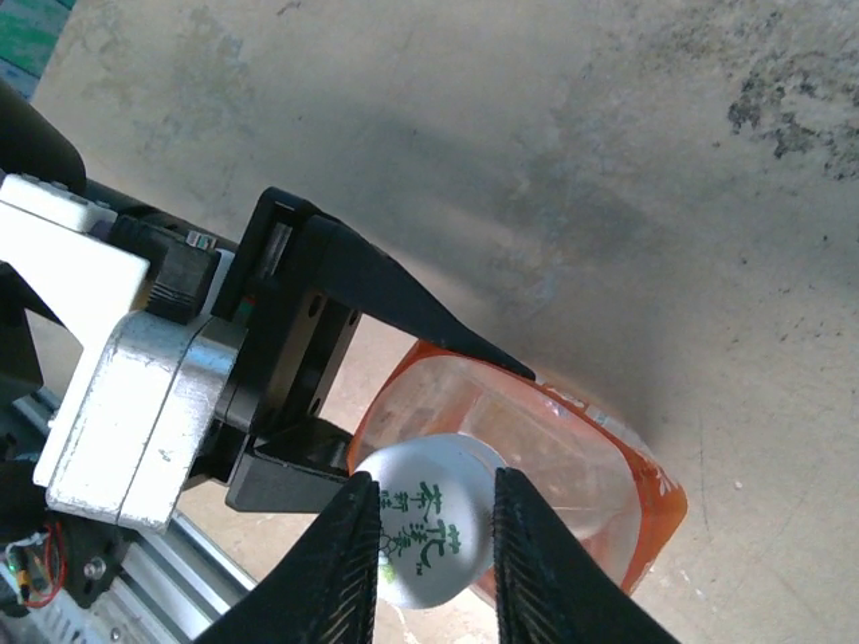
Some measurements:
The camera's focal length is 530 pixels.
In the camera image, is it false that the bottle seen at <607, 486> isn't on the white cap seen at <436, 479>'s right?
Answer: Yes
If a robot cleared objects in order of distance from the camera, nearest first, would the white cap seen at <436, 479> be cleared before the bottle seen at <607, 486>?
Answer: Yes
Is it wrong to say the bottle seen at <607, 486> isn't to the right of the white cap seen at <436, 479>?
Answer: Yes
